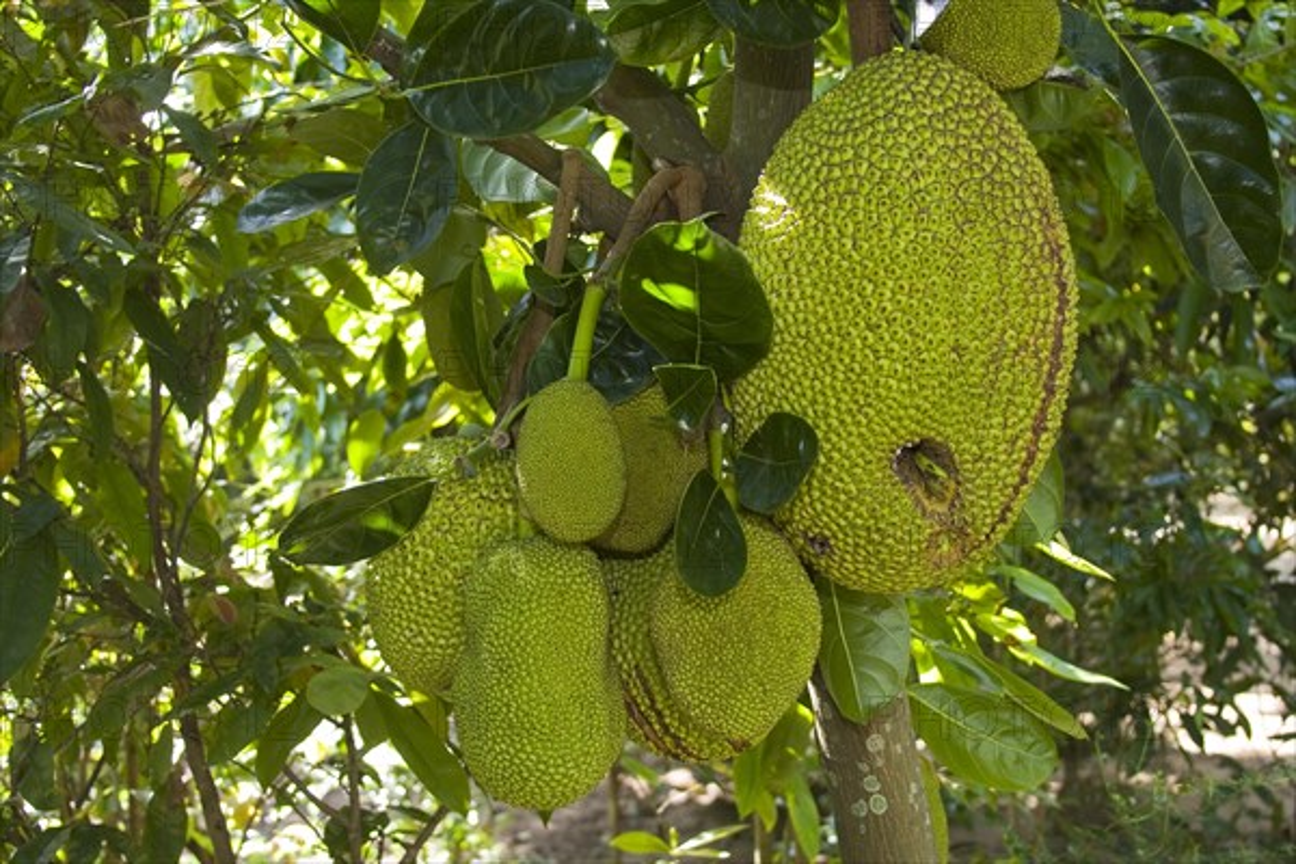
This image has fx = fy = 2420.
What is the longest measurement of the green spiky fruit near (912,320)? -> 0.39 m
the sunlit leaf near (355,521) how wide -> 0.06 m
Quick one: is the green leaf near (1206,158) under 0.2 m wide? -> yes
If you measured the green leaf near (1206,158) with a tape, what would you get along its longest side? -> 0.19 m
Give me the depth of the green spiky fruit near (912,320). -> 1.71 m
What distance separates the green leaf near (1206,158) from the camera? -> 1.77 m
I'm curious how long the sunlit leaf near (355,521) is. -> 0.13 m
